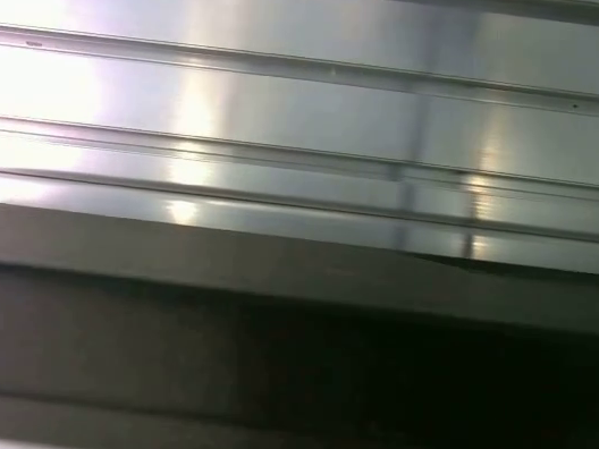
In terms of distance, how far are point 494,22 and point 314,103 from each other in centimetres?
8.7

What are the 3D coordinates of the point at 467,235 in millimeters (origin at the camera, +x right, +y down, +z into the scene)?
(79, 5, 209)

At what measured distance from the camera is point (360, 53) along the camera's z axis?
0.200 m

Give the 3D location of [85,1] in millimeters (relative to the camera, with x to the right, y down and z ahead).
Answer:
(-93, -96, 198)

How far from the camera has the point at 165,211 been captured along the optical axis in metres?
0.207

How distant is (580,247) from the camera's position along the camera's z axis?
0.686ft

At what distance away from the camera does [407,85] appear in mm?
201

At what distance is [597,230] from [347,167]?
12.1 cm

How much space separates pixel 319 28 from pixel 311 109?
0.035m

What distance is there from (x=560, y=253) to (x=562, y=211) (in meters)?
0.021

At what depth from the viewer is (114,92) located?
0.200m

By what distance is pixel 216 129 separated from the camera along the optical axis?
202 mm

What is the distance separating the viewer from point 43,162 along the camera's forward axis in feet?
0.662

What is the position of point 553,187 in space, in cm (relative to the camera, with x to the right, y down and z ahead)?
(11.6, -1.7, 20.3)

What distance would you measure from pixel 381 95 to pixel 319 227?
0.065 metres

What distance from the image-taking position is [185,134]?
0.201 metres

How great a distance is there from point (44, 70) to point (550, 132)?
0.226 m

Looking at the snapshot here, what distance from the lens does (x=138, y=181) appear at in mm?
204
